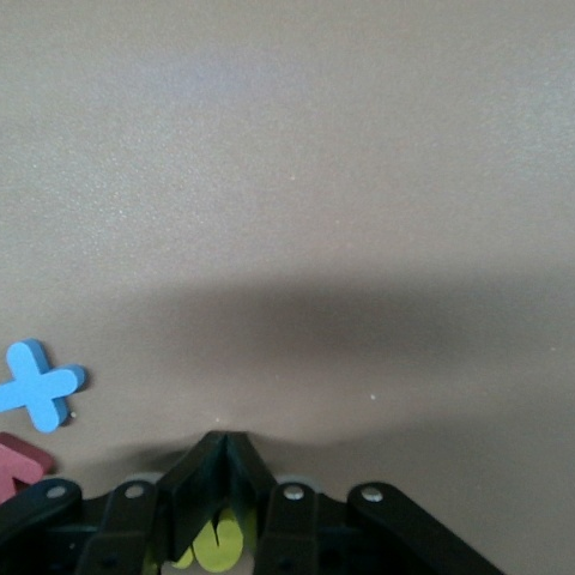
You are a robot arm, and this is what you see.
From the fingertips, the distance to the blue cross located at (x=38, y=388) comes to 68 mm.
